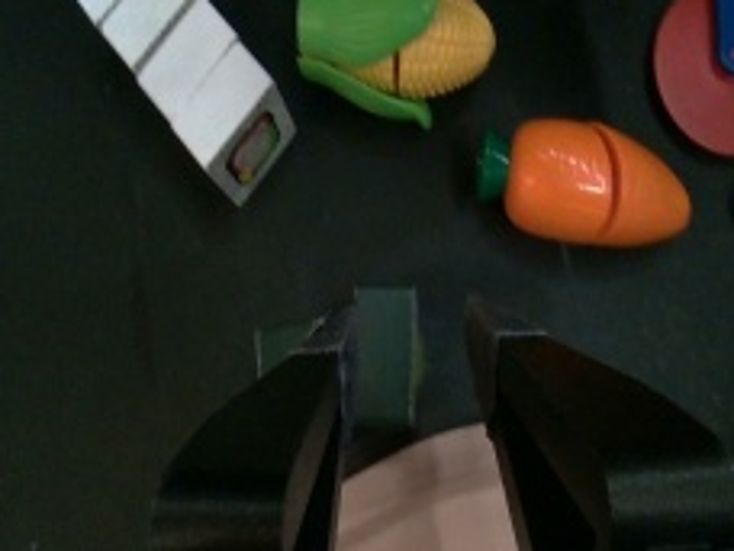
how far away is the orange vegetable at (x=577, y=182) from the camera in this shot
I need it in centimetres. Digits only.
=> 18.4
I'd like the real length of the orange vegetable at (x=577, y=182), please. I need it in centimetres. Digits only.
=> 7.8
